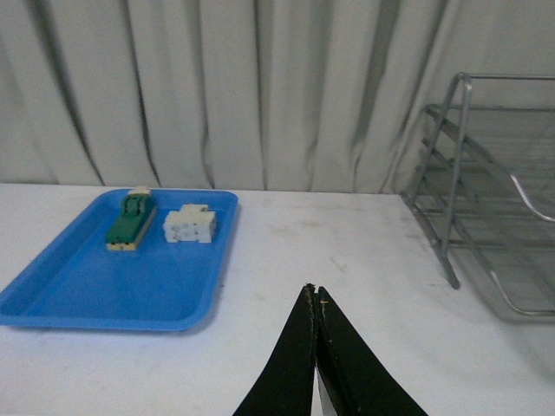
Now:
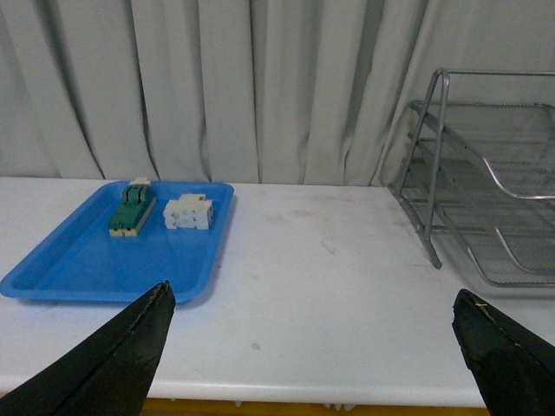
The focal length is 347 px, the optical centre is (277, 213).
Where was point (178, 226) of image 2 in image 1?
[179, 240]
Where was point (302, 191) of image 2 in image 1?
[309, 200]
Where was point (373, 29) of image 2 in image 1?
[387, 28]
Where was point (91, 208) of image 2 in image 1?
[88, 219]
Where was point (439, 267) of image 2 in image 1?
[457, 287]
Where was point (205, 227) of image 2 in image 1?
[208, 241]
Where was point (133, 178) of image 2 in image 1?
[132, 185]
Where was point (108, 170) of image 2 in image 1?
[107, 176]
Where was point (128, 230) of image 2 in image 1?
[126, 244]
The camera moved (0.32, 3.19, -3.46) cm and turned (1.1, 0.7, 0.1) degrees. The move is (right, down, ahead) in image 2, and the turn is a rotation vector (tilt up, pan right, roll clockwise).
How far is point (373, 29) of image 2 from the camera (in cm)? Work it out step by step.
Match in image 1: (387, 28)
Lens distortion: small
With the camera's turn undone = (387, 28) rotated by (-1.1, -0.7, -0.1) degrees = (381, 37)
Shift in x = 381 - 373 = 8 px, too small to triangulate
Estimated depth ≈ 58.7 cm
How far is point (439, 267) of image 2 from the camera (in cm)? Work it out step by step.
Match in image 1: (457, 287)
Lens distortion: small
With the camera's turn undone = (457, 287) rotated by (-1.1, -0.7, -0.1) degrees = (453, 293)
Shift in y = 293 - 267 = 26 px
Pixels from centre = 293 - 213 = 80 px
Depth = (focal length * move down - pixels from centre * move ahead) / shift = (347 * 3.19 - 80 * (-3.46)) / 26 = (1106.93 - (-276.8)) / 26 = 1383.73 / 26 = 53.2 cm
